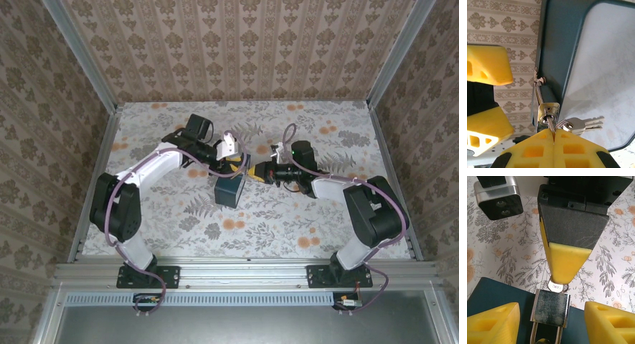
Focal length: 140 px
Input: Give me the depth of the dark blue box near 485,296.
(A) 218 mm
(B) 137 mm
Output: (B) 137 mm
Input: What forward advance puts the fingertips level with the small brass-toned padlock near 550,309? Roughly is fine.
Output: 18 mm
Input: How far is the dark blue box near 485,296 laterally from where the fingertips are?
(A) right: 63 mm
(B) left: 63 mm
Output: (B) left: 63 mm
Input: Find how much the small brass-toned padlock near 550,309 is above or below the end effector axis, per the wrist camera. Roughly is fine.
Output: Down: 19 mm
